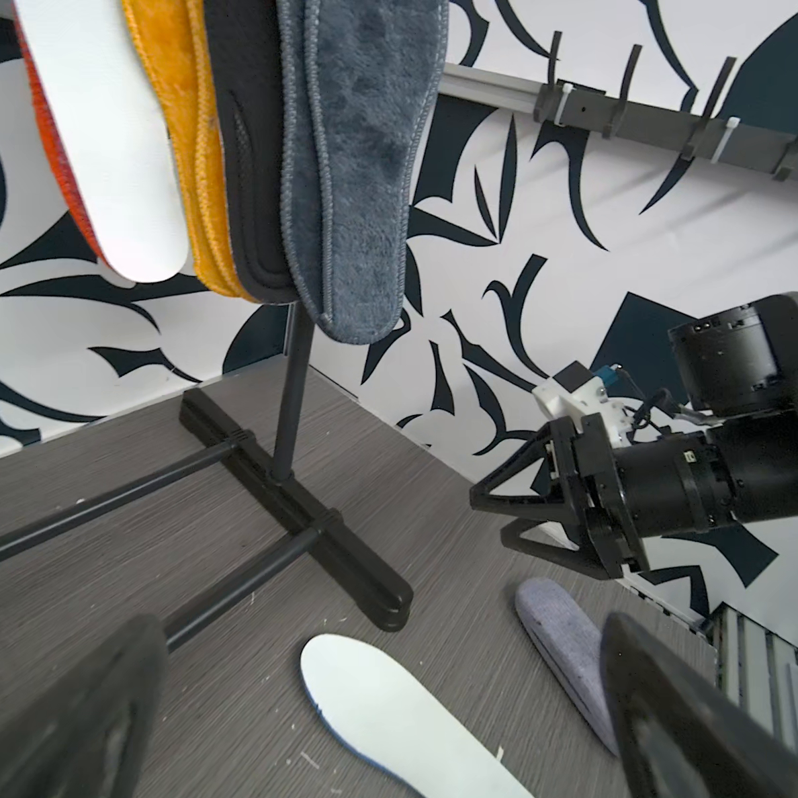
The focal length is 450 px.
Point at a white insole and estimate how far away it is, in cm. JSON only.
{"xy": [379, 709], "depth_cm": 36.8}
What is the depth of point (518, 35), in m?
0.513
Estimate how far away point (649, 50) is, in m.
0.448
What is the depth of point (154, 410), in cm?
61.4
